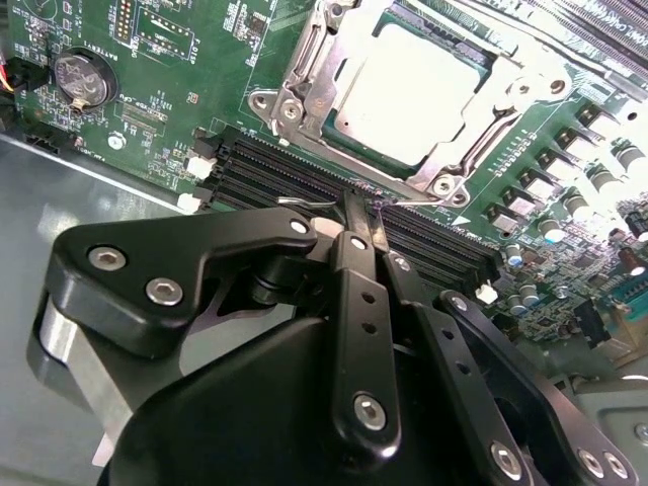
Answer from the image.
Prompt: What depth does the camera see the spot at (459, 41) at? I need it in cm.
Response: Depth: 13.2 centimeters.

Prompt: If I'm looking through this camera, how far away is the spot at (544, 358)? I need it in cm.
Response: Looks like 23.6 centimeters.

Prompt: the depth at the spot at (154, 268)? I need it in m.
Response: 0.074 meters, roughly.

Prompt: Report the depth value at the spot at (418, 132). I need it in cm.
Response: I'd estimate 15.1 centimeters.

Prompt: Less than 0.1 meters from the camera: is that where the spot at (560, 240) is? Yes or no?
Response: no

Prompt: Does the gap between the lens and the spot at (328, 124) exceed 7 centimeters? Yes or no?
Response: yes

